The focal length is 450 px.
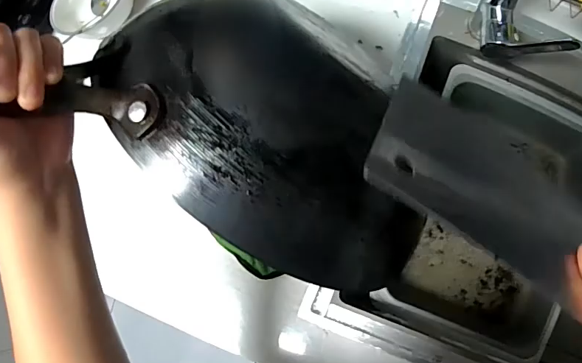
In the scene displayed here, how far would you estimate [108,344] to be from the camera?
263 mm

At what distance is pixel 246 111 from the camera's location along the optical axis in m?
0.245

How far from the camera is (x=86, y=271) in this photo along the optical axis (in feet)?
0.849

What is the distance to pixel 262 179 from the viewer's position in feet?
0.808

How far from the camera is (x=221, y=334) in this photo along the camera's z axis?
51.3 centimetres

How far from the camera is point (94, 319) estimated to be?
25.4cm

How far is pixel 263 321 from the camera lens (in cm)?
51.1

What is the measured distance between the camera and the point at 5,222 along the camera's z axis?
0.224 m
